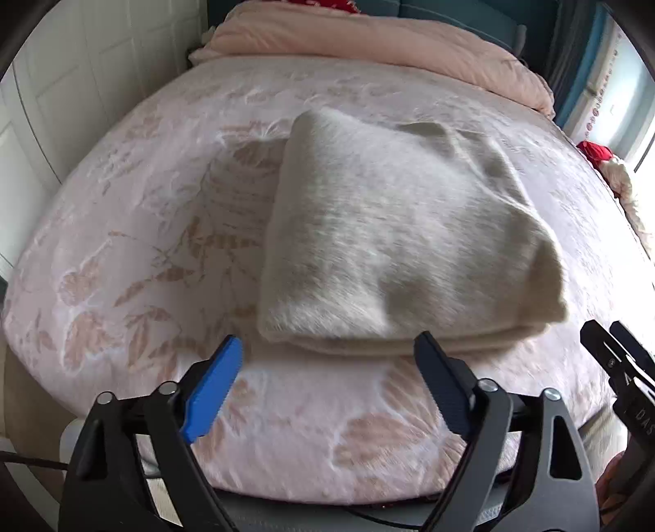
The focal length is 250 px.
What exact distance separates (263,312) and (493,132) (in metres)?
0.595

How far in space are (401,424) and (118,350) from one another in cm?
21.1

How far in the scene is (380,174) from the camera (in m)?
0.159

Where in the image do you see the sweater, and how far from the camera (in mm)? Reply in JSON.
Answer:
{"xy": [392, 229], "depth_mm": 143}

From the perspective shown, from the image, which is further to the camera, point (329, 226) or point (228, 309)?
point (228, 309)

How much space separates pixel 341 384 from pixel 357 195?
0.119 meters

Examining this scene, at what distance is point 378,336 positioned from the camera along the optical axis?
13.7 centimetres

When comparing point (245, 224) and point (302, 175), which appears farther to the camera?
point (245, 224)

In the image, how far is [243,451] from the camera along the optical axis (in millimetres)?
118

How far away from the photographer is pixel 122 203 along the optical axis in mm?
210

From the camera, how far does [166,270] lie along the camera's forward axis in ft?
0.575

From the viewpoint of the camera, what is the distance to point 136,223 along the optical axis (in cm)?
19.7

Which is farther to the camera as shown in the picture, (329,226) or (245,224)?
(245,224)

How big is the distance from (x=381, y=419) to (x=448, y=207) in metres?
0.148

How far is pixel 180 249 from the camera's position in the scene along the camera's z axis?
187 millimetres

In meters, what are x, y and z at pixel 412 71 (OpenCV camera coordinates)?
(0.287, -0.650, 0.617)

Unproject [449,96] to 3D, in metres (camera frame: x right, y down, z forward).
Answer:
(0.334, -0.463, 0.508)

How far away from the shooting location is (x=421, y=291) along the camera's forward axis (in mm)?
137

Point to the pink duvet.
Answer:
(389,41)
